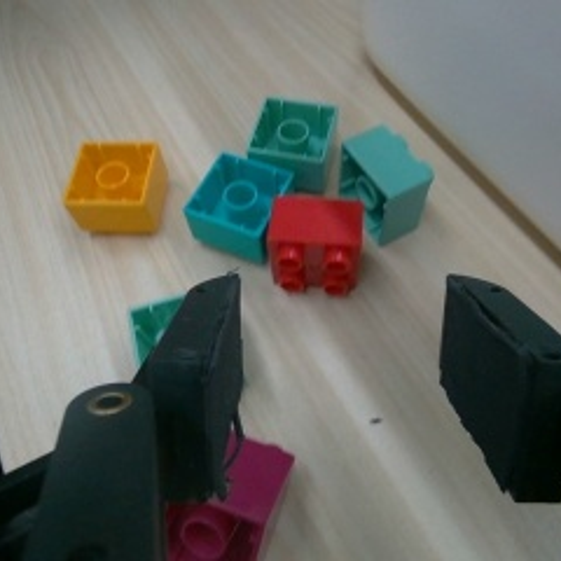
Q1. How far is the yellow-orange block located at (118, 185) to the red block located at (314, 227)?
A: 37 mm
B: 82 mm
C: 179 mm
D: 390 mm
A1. B

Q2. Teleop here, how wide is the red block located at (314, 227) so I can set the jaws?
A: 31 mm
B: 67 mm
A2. A

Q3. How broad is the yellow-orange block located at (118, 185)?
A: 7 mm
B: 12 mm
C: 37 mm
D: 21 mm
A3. C

